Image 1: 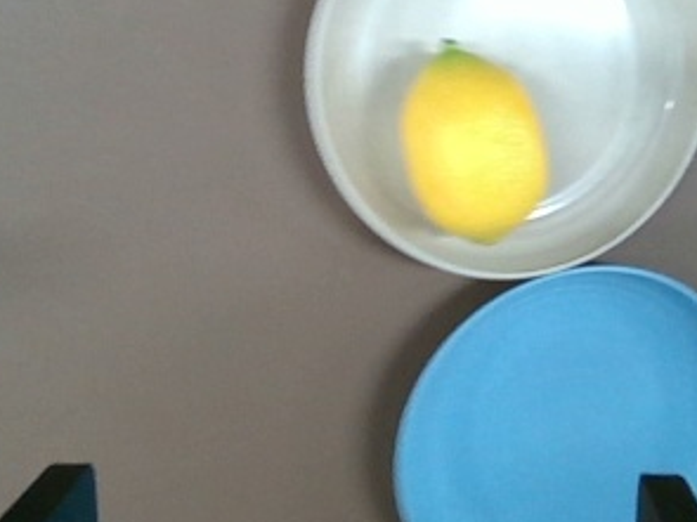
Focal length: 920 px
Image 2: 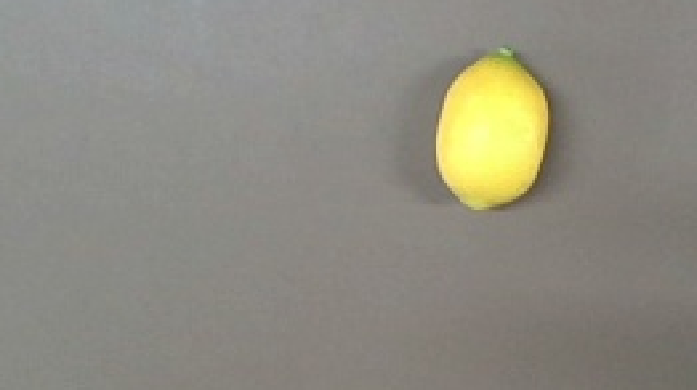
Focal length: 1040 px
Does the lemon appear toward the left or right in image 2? right
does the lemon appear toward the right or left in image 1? right
